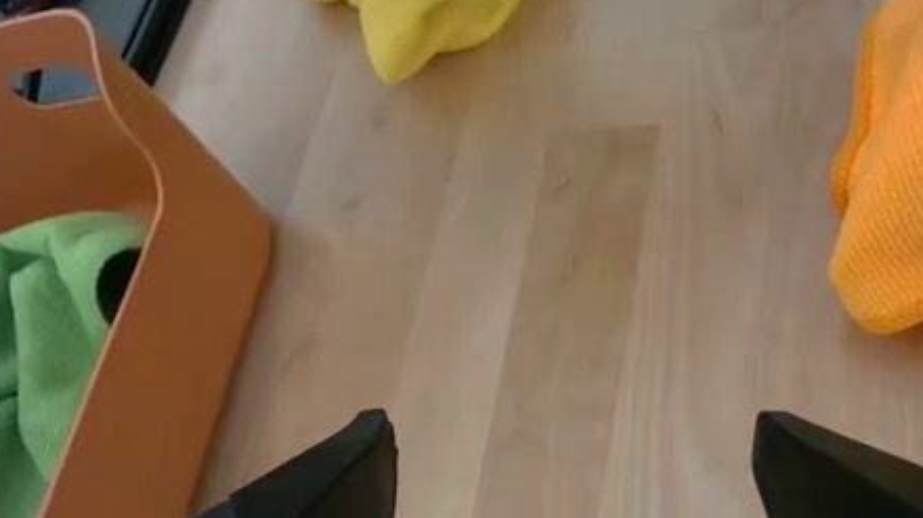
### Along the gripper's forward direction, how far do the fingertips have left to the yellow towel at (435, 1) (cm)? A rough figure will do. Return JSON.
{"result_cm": 23}

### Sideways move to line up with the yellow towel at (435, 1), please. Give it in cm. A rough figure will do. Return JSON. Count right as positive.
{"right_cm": -4}

